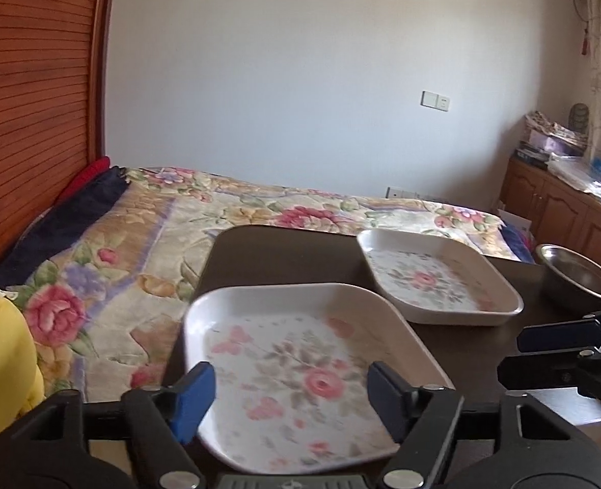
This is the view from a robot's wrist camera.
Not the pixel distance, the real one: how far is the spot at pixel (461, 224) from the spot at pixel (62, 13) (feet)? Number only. 4.3
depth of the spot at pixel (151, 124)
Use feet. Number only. 5.6
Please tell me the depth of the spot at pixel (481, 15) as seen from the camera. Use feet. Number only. 5.1
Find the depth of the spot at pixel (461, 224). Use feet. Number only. 4.0
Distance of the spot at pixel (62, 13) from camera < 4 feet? Yes.
